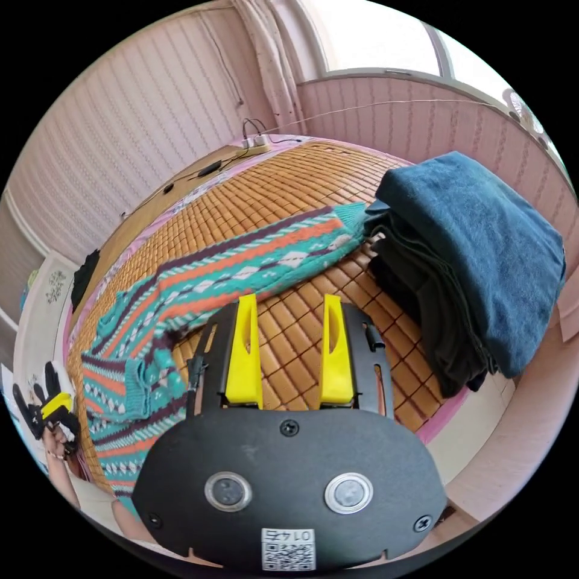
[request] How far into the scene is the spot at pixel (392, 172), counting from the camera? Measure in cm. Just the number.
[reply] 12.3
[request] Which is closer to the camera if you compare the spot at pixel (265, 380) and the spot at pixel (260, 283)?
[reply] spot at pixel (265, 380)
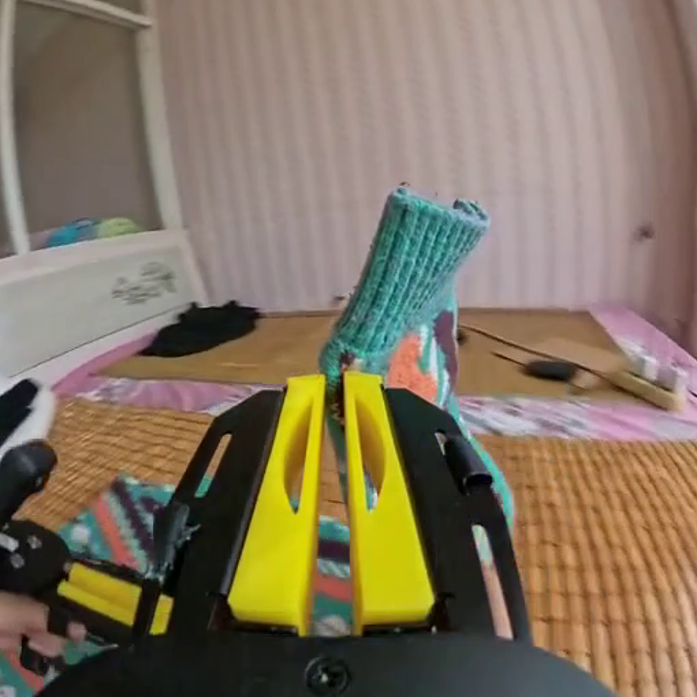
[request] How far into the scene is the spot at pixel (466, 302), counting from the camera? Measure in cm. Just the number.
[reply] 173.3
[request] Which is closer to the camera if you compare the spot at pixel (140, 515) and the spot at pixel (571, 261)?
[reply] spot at pixel (140, 515)
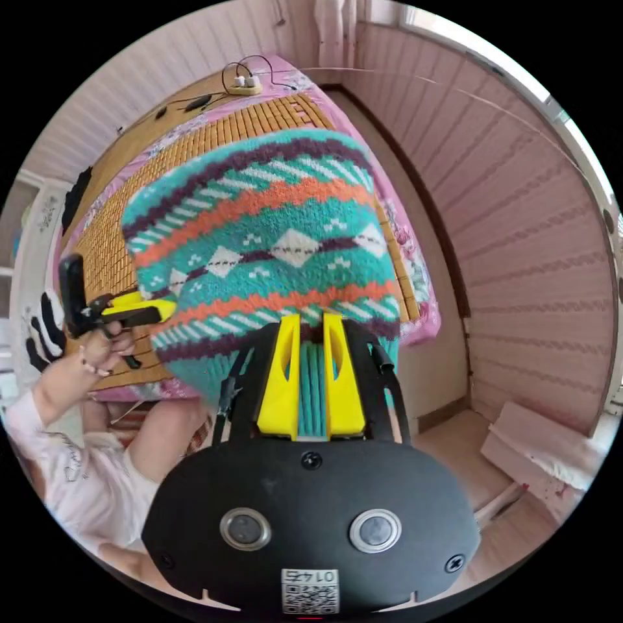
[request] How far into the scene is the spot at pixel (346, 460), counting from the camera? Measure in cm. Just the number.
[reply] 4.3
